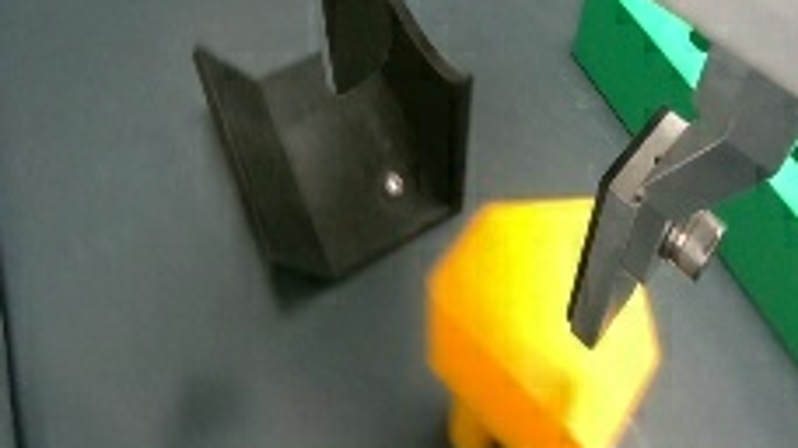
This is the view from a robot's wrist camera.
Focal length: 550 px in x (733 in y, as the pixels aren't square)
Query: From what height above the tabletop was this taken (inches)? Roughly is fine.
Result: 10
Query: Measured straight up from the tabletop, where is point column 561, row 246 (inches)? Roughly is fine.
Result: 4
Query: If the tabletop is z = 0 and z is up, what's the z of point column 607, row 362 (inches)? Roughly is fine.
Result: 4
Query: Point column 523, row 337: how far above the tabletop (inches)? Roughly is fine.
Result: 4
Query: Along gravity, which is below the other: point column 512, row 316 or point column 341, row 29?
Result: point column 512, row 316
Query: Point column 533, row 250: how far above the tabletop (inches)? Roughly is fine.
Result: 4
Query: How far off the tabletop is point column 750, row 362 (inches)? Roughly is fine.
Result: 0
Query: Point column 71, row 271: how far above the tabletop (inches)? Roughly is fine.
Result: 0
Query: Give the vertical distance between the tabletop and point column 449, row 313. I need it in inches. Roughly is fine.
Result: 4
